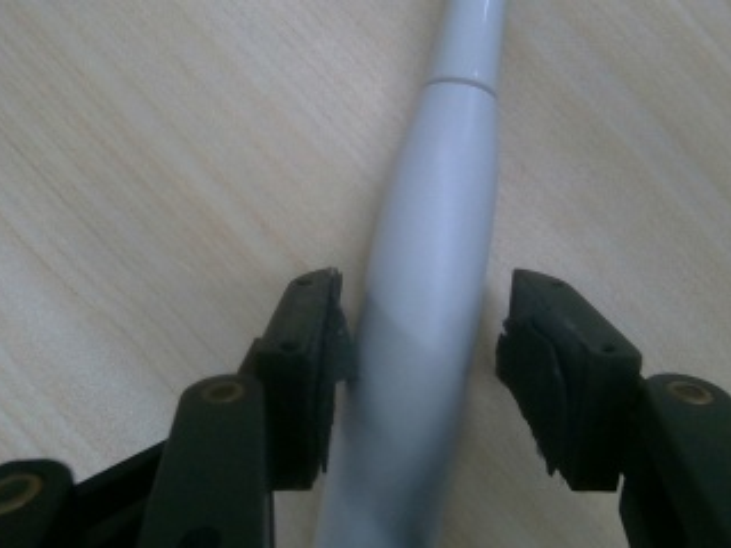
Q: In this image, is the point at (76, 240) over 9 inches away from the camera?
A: no
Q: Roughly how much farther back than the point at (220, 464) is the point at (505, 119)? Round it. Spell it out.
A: three inches
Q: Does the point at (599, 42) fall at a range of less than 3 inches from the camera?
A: no
